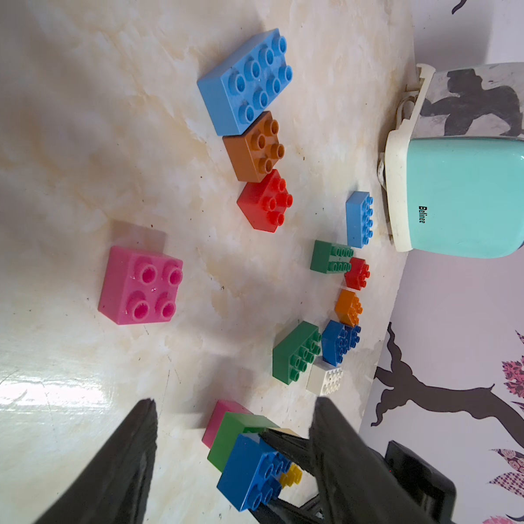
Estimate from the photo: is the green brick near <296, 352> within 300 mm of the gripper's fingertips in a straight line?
Yes
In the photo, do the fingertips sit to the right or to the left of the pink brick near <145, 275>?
Right
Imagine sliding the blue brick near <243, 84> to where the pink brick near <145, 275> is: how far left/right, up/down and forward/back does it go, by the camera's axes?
Left: 47 mm; down: 96 mm; back: 24 mm
